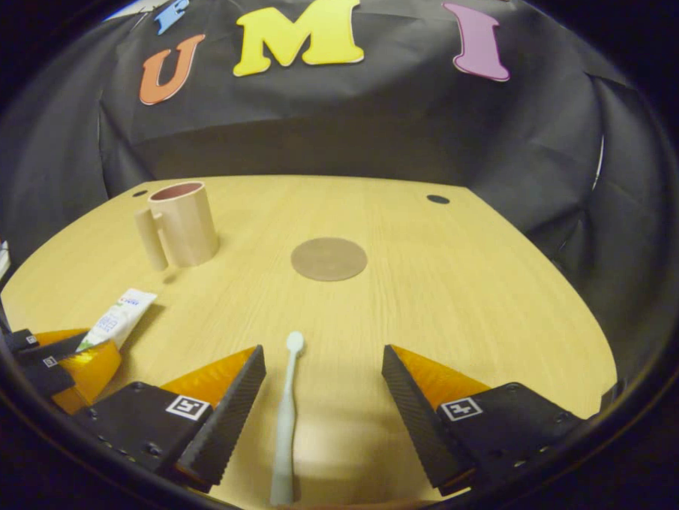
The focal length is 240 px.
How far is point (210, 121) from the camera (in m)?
0.561
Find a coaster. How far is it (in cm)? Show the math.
Location: (327, 257)
Opposite edges: (291, 259), (367, 259)
Apparent size = 367 - 291 = 76 px
Physical size ≈ 9.9 cm
Distance = focal length × physical size / apparent size = 240 × 9.9 / 76 = 31.3 cm
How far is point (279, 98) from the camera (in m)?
0.512
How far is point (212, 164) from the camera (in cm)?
65.4
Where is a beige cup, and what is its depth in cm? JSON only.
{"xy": [173, 223], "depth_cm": 24.1}
